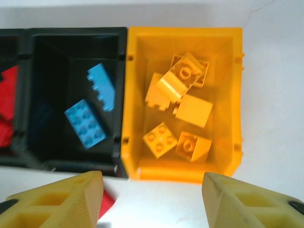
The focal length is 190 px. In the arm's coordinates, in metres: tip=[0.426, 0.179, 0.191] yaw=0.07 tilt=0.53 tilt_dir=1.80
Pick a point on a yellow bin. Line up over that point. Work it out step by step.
Yellow bin: at (223, 42)
Where the gripper would land: (163, 148)
Gap right in the picture ~ 0.068 m
Gap up in the picture ~ 0.121 m
Picture right, in the arm's axes = (cos(yaw), sin(yaw)) = (cos(0.07), sin(0.07)) = (0.998, 0.070)
Picture up, in the arm's axes = (-sin(yaw), cos(yaw)) = (-0.070, 0.998)
Move = gap right * picture right + gap up * picture up = 0.068 * (0.998, 0.070) + 0.121 * (-0.070, 0.998) = (0.059, 0.126) m
Goal = tip + move = (0.426, 0.179) + (0.059, 0.126) = (0.485, 0.305) m
Length of the move = sqrt(0.059**2 + 0.126**2) = 0.139 m
Already lined up (within 0.02 m)? 0.139 >= 0.02, so no
